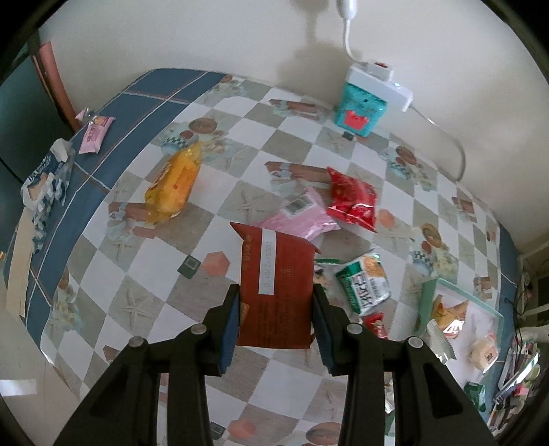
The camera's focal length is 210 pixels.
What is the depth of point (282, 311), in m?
0.11
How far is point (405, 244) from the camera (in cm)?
26.9
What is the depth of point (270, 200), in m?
0.27
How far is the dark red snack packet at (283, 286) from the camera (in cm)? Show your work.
Real size ≈ 3.9 cm
Edge pixels: (240, 285), (312, 288)
Apparent size = √((312 − 240)² + (288 − 285)²) = 72 px
Distance from the camera = focal length × real size / apparent size = 210 × 3.9 / 72 = 11.4 cm
